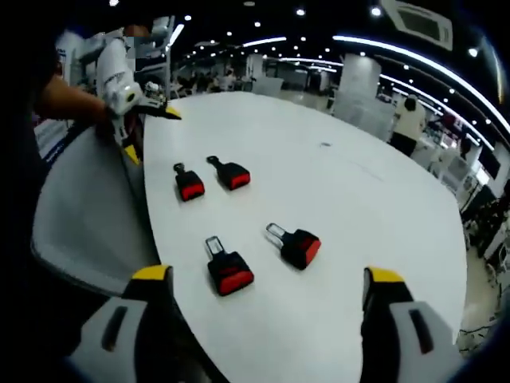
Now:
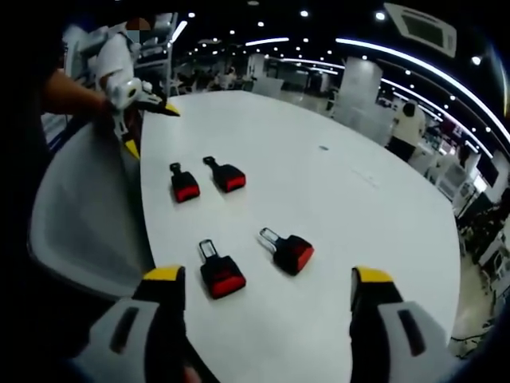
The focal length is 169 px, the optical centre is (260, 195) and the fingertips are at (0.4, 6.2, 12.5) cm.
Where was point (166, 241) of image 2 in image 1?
[173, 239]
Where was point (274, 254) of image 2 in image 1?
[281, 248]
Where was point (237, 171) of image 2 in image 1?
[241, 169]
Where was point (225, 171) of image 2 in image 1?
[229, 169]
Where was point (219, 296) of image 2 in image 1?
[227, 292]
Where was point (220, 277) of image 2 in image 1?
[227, 273]
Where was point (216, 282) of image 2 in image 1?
[224, 278]
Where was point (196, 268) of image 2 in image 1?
[203, 264]
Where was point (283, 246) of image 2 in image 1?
[290, 241]
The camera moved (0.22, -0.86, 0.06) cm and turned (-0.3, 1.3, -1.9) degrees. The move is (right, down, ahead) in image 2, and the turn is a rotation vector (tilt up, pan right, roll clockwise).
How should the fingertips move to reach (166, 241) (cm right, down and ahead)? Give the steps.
In image 1: (173, 239)
Lens distortion: too large to triangulate
Depth ≈ 23.5 cm
Right of the camera ≈ -15.1 cm
Down from the camera ≈ 7.4 cm
From the fingertips = (right, down, depth) - fingertips = (-15.1, 7.4, 23.5) - (0.4, 6.2, 12.5) = (-15.5, 1.2, 11.0) cm
Between the fingers? no
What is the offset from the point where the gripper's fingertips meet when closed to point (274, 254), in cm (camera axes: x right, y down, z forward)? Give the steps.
In image 1: (281, 248)
Lens distortion: small
Without the rotation = (281, 248) rotated by (0.3, -1.3, 1.9) degrees = (275, 248)
Disparity in y = 248 - 254 = -6 px, too small to triangulate
Depth ≈ 23.3 cm
Right of the camera ≈ 2.0 cm
Down from the camera ≈ 8.4 cm
From the fingertips = (right, down, depth) - fingertips = (2.0, 8.4, 23.3) - (0.4, 6.2, 12.5) = (1.6, 2.2, 10.8) cm
Between the fingers? no
